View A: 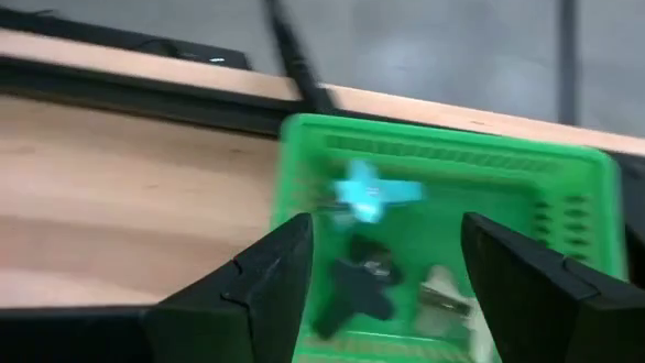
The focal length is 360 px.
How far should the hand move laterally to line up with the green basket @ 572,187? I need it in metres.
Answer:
right by 0.099 metres
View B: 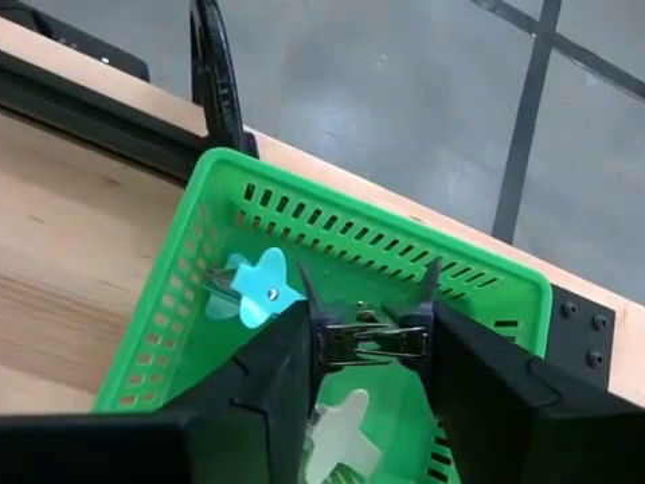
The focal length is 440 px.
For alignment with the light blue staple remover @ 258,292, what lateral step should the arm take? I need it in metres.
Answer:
left by 0.042 metres
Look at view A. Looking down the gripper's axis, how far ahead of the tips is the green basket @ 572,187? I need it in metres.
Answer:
0.072 metres
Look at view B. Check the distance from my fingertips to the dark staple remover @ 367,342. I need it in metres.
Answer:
0.014 metres
